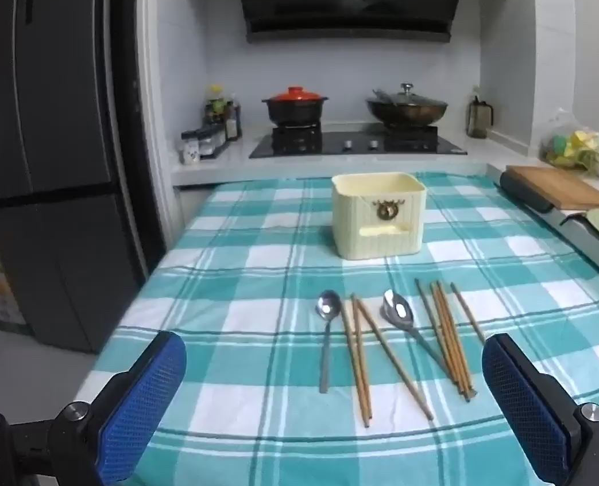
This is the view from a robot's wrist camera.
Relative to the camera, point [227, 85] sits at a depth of 57in.
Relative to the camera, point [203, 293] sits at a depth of 22in.
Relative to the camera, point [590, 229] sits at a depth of 21in.
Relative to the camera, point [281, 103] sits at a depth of 47in.
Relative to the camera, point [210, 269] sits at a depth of 25in.
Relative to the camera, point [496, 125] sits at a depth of 50in.
